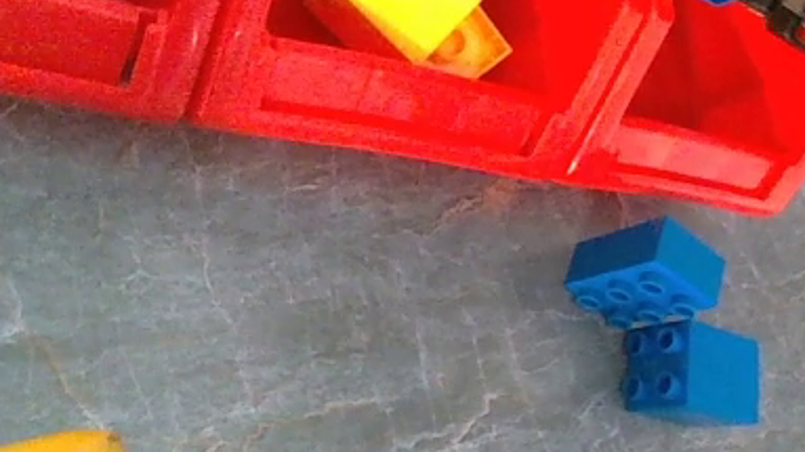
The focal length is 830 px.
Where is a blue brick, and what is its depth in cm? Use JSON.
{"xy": [648, 272], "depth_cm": 27.7}
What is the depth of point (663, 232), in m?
0.278
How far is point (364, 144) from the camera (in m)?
0.242
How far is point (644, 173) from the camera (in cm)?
29.9
